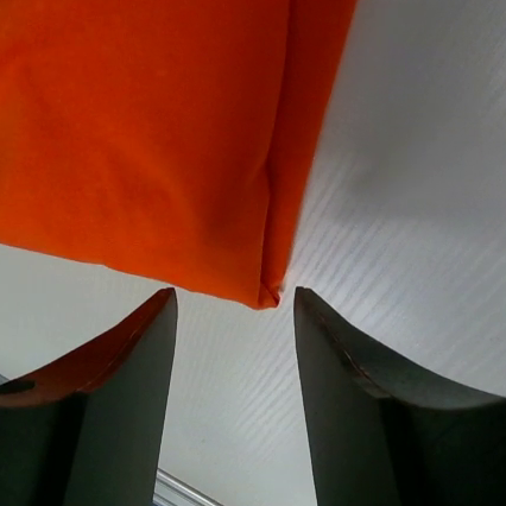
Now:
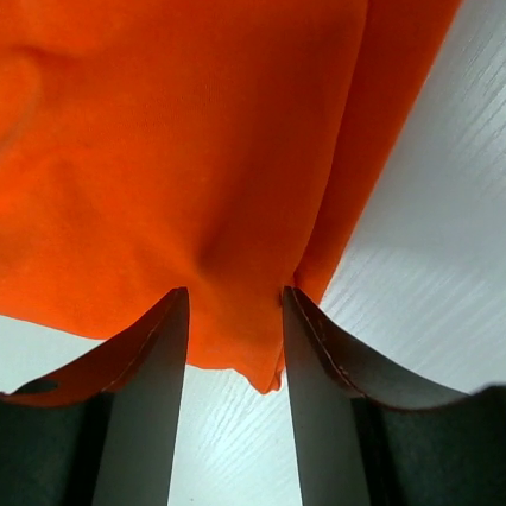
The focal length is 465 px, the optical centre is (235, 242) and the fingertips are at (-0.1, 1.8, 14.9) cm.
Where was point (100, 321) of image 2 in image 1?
[85, 241]
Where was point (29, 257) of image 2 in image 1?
[14, 175]
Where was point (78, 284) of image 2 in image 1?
[61, 200]
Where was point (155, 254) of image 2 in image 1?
[126, 163]
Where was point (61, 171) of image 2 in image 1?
[26, 77]
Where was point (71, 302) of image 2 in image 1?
[57, 221]
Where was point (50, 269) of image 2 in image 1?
[33, 186]
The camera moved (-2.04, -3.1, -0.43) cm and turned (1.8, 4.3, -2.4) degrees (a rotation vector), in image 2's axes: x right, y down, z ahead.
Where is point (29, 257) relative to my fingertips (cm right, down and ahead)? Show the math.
In image 1: (14, 175)
Lens distortion: small
Without the rotation = (14, 175) rotated by (-1.8, -4.3, 2.4) degrees = (-26, 177)
Disparity in y = 177 − 257 = -80 px
Pixels from centre = 177 − 242 = -65 px
Depth = (focal length × move down − pixels from centre × move ahead) ÷ disparity = (465 × (-3.1) − (-65) × (-0.43)) ÷ (-80) = (-1441.5 − 27.95) ÷ (-80) = -1469.45 ÷ (-80) = 18.4 cm
Right of the camera = (x − centre x) × depth ÷ focal length = (29 − 235) × 18.4 ÷ 465 = -8.2 cm
Down from the camera = (y − centre y) × depth ÷ focal length = (257 − 242) × 18.4 ÷ 465 = 0.6 cm
From the fingertips = (right, down, depth) − fingertips = (-8.2, 0.6, 18.4) − (-0.1, 1.8, 14.9) = (-8.1, -1.2, 3.5) cm
Would closing now pinch that exact spot? no
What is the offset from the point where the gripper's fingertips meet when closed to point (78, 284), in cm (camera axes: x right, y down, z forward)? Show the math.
In image 1: (61, 200)
Lens distortion: small
Without the rotation = (61, 200) rotated by (-1.8, -4.3, 2.4) degrees = (22, 205)
Disparity in y = 205 − 284 = -79 px
Pixels from centre = 205 − 242 = -37 px
Depth = (focal length × move down − pixels from centre × move ahead) ÷ disparity = (465 × (-3.1) − (-37) × (-0.43)) ÷ (-79) = (-1441.5 − 15.91) ÷ (-79) = -1457.41 ÷ (-79) = 18.4 cm
Right of the camera = (x − centre x) × depth ÷ focal length = (78 − 235) × 18.4 ÷ 465 = -6.2 cm
Down from the camera = (y − centre y) × depth ÷ focal length = (284 − 242) × 18.4 ÷ 465 = 1.7 cm
From the fingertips = (right, down, depth) − fingertips = (-6.2, 1.7, 18.4) − (-0.1, 1.8, 14.9) = (-6.1, -0.1, 3.5) cm
Would closing now pinch that exact spot? no
